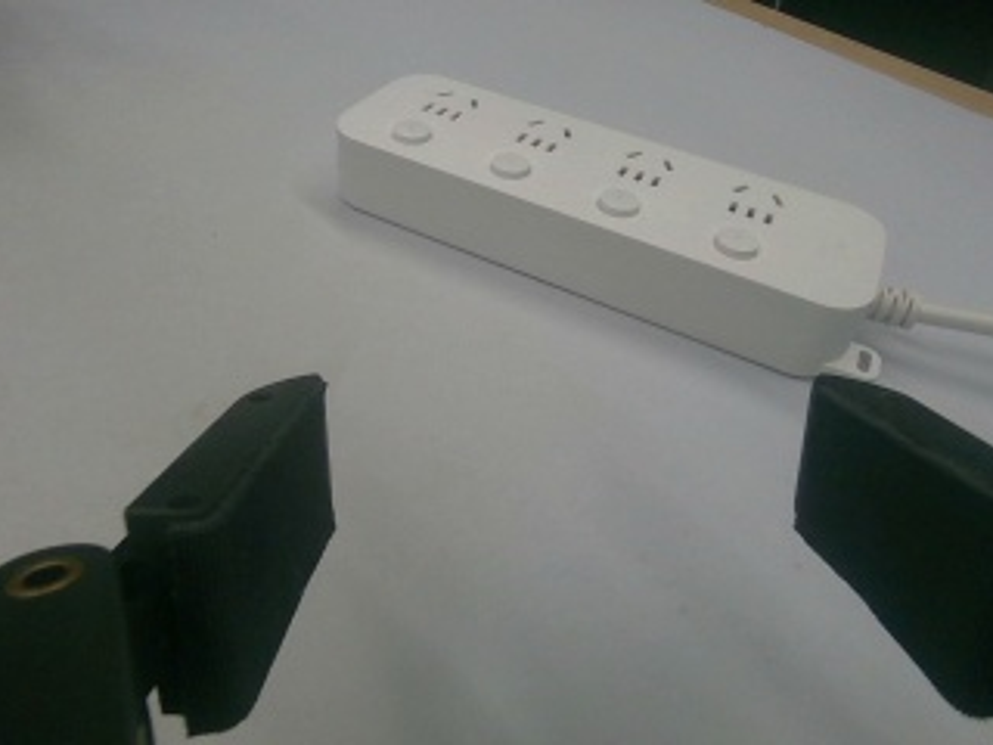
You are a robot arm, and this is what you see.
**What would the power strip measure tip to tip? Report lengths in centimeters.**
19.3 centimetres

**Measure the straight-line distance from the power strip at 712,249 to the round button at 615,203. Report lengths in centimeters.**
3.6 centimetres

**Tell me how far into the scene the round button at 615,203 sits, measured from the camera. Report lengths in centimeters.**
23.2 centimetres

